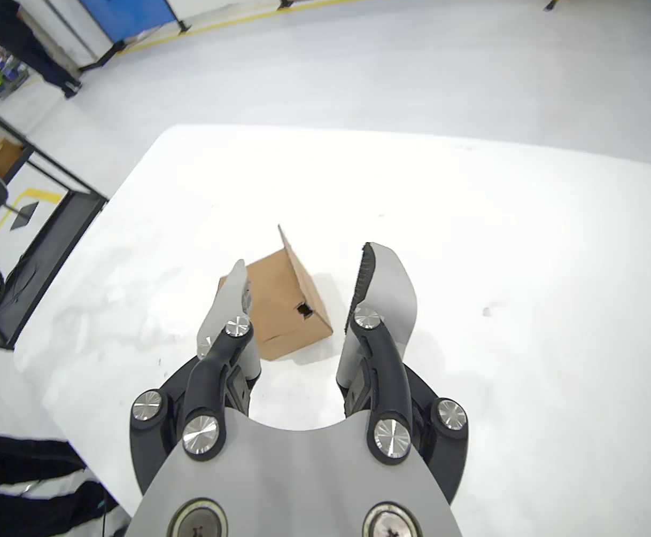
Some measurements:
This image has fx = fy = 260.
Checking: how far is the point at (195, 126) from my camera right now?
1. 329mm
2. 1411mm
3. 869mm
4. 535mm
4
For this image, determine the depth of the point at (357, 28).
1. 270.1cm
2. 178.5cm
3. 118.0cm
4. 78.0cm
2
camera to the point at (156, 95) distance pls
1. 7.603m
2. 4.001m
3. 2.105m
3
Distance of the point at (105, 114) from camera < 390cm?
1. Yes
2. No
1
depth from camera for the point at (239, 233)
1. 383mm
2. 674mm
1
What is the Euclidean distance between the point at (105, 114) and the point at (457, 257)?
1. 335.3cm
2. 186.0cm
1
